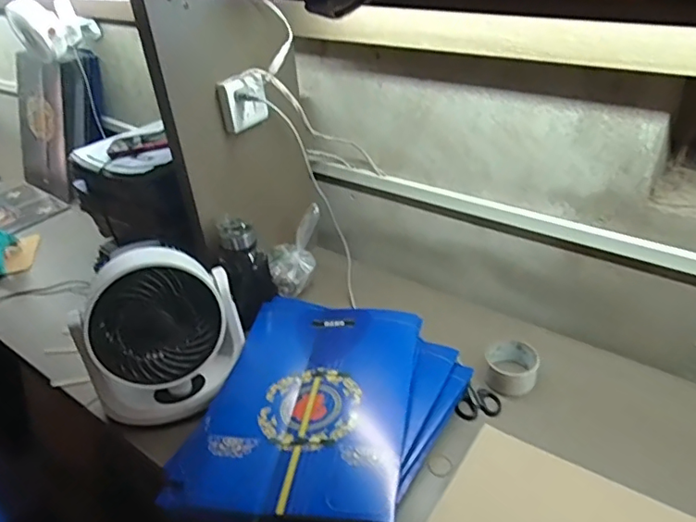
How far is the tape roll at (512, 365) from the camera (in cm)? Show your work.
Opposite edges: (512, 340), (512, 397)
Physical size: about 9.6 cm
Size in pixels = 397 - 340 = 57 px
Focal length: about 550 px
Depth = focal length * physical size / size in pixels = 550 * 9.6 / 57 = 92.6 cm
